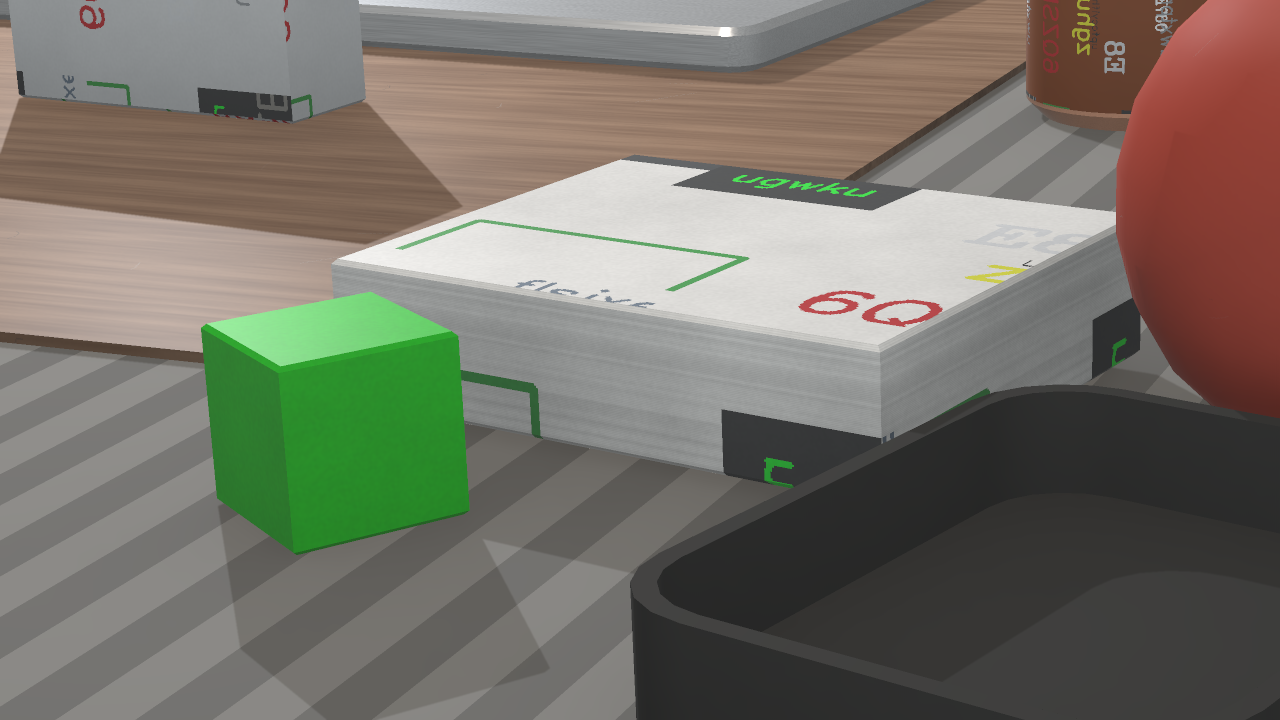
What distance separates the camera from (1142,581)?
0.349 meters

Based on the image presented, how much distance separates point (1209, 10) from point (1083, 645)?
10.6 cm

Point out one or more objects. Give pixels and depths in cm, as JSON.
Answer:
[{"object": "box", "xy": [753, 310], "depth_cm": 39.5}]

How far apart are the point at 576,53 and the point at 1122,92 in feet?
0.545

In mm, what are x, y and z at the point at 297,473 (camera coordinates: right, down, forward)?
(-49, 16, 376)

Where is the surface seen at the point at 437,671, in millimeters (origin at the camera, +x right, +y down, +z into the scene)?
(-26, 40, 339)

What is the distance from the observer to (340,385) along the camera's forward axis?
0.376 metres

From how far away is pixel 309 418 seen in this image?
0.375 metres

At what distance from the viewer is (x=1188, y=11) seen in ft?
1.986

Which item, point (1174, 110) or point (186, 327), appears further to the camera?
point (186, 327)

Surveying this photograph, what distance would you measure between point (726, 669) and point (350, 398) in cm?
9.7

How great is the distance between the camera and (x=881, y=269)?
41.4 cm

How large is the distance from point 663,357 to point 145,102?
1.037 ft

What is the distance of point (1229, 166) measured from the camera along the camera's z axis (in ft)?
1.197

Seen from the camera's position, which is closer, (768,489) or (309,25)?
(768,489)

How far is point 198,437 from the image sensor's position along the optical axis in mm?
432

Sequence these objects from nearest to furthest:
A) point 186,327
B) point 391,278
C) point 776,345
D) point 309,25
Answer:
point 776,345, point 391,278, point 186,327, point 309,25

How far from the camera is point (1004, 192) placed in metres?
0.567
